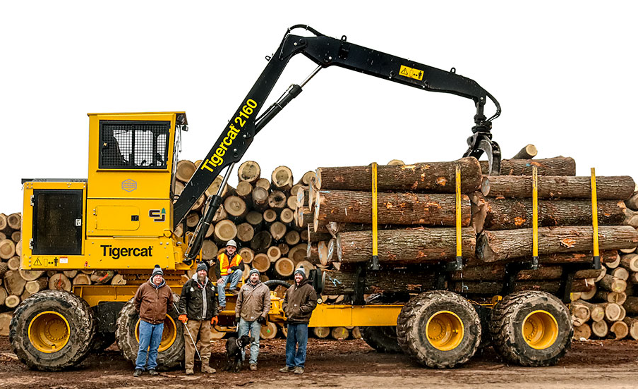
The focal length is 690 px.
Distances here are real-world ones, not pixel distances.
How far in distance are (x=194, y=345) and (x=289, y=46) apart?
16.5ft

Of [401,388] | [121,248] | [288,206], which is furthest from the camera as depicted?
[288,206]

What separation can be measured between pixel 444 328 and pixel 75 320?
5.53m

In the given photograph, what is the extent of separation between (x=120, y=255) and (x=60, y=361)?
1.73 metres

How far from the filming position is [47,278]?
15302 millimetres

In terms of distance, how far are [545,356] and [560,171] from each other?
3.20 meters

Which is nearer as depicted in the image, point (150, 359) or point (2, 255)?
point (150, 359)

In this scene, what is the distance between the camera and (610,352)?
12.4 meters

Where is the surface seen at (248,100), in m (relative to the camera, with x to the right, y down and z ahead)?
(-1.15, -1.54, 11.24)

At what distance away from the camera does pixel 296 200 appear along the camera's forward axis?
1460cm

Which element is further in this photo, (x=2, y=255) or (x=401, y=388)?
(x=2, y=255)

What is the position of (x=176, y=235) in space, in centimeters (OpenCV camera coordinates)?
(-225, 64, 1083)

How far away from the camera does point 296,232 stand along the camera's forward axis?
1469cm

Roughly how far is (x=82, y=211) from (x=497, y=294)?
272 inches

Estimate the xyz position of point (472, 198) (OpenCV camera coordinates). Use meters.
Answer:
(2.46, 0.06, 11.02)

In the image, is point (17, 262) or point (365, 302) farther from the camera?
point (17, 262)

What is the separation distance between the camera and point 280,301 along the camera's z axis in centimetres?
1086

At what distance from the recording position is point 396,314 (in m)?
10.9

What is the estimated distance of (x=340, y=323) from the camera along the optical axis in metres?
10.7

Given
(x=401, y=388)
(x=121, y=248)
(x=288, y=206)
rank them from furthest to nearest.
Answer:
(x=288, y=206), (x=121, y=248), (x=401, y=388)

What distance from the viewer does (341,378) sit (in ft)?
30.7

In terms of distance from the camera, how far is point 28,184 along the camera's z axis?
33.9ft

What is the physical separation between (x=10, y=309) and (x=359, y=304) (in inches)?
338
